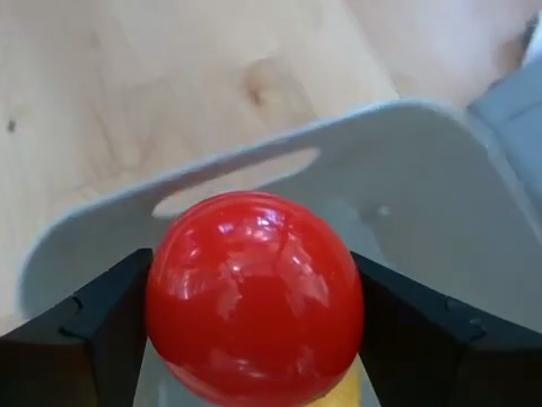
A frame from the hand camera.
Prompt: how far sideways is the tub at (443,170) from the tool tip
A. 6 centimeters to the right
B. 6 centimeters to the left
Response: A

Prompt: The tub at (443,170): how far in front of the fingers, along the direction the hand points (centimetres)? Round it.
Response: 2 centimeters

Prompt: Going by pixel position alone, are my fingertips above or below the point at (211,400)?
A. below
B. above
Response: B

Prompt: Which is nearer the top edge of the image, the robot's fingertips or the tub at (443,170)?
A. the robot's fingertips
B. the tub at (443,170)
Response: B

